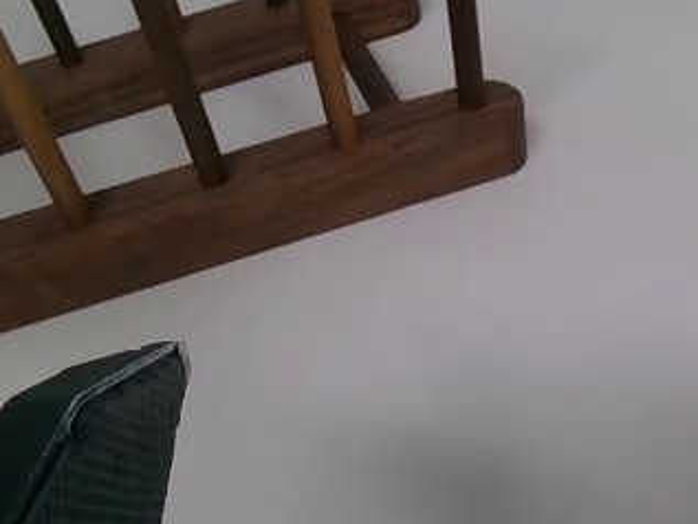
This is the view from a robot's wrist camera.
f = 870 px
Comparing the point at (412, 254) and the point at (274, 122), the more distant object is the point at (274, 122).
A straight line from the point at (100, 516) to the point at (463, 511) would be 11 cm long.
The distance between the lens and the point at (201, 124) is 23 cm.
